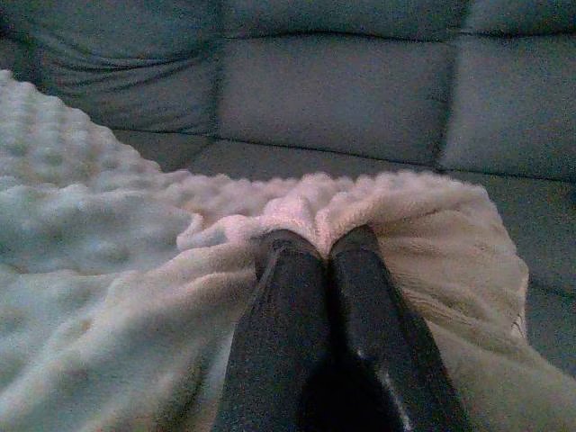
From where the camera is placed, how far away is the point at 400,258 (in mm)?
111

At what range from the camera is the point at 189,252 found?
10.4 centimetres

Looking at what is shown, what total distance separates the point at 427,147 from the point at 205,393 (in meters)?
0.775

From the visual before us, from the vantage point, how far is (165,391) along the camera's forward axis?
0.253 ft

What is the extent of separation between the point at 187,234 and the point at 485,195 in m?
0.122

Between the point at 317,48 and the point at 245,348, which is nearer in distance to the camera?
the point at 245,348

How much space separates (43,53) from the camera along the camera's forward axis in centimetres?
92.1

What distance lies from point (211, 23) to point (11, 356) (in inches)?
35.31

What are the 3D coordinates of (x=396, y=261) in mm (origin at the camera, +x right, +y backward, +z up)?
(33, -110, -15)

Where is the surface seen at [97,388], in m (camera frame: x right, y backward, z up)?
(-0.040, -0.075, -0.037)

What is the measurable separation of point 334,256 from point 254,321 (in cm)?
2.5

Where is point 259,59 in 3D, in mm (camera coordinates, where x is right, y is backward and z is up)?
(-66, -833, 349)

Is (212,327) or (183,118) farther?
(183,118)

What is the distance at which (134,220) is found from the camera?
0.398 ft

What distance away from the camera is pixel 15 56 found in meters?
0.941

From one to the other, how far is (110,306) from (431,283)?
8.7cm

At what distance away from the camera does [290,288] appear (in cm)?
6.7

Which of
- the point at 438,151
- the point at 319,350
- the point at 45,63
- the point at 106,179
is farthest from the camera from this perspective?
the point at 45,63

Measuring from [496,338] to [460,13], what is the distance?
777 mm

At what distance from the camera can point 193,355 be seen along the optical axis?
83 millimetres

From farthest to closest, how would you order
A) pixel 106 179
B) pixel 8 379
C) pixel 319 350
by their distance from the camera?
pixel 106 179 > pixel 8 379 > pixel 319 350

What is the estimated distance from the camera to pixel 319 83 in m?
0.790
